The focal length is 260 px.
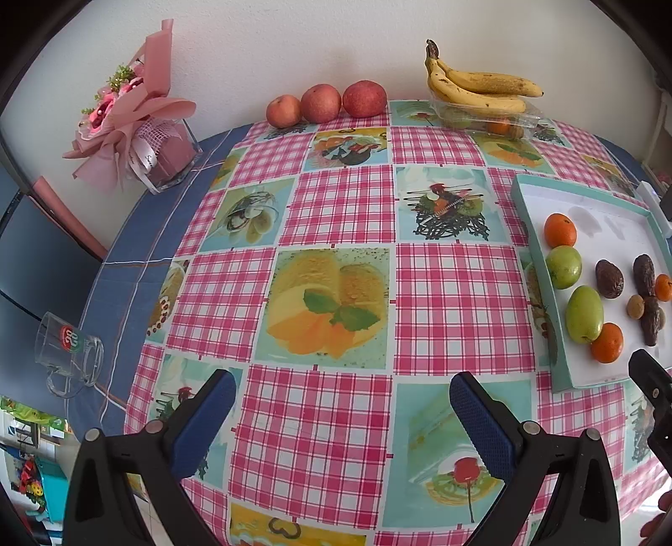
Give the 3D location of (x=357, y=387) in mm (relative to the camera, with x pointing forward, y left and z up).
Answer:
(185, -13, -69)

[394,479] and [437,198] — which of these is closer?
[394,479]

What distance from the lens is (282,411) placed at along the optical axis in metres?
0.187

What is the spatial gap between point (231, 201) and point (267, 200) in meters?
0.064

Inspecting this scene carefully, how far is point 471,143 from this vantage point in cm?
28.4

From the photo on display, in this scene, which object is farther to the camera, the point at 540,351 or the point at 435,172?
the point at 435,172

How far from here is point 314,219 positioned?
27.4 cm

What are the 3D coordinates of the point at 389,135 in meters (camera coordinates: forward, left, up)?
(0.322, -0.073, 0.237)

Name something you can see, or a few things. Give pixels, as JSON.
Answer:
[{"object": "glass mug", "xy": [69, 357]}, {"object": "pink bouquet", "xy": [129, 122]}]

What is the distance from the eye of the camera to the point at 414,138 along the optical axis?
308 millimetres

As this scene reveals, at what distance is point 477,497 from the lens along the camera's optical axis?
0.408 feet

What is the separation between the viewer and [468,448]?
0.145m

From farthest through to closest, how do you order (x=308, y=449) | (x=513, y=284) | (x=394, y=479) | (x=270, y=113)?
(x=270, y=113), (x=513, y=284), (x=308, y=449), (x=394, y=479)

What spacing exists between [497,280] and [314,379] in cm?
18.0

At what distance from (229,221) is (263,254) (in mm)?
92

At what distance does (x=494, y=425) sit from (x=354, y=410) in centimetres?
12.7

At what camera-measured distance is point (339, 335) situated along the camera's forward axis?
0.682ft

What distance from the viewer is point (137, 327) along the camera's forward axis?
0.861 ft
